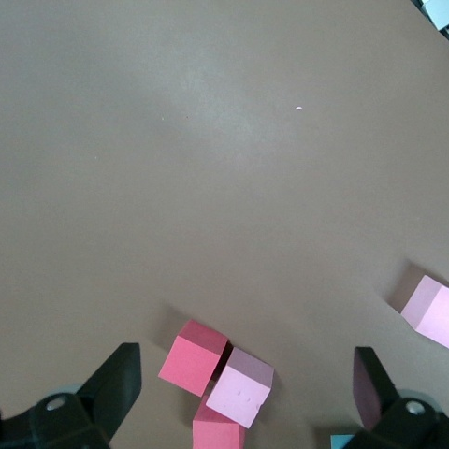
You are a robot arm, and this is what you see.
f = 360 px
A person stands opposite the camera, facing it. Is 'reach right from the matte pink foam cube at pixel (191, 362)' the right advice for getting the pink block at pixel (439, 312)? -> no
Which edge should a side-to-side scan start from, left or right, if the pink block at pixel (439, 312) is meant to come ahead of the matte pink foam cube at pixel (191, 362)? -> right
